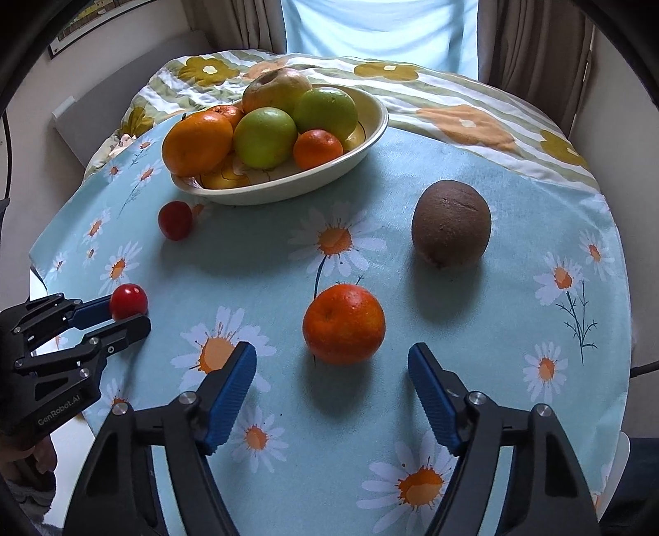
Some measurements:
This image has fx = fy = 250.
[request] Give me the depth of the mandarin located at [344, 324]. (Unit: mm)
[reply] 105 millimetres
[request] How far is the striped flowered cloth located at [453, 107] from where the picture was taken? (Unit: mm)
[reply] 562 millimetres
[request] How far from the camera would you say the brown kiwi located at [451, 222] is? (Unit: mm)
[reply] 119 millimetres
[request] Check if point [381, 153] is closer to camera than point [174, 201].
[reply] no
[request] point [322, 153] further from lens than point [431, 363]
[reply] yes
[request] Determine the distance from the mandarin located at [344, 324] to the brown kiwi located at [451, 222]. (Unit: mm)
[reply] 77 millimetres
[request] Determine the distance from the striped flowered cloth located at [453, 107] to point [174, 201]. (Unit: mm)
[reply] 782 millimetres
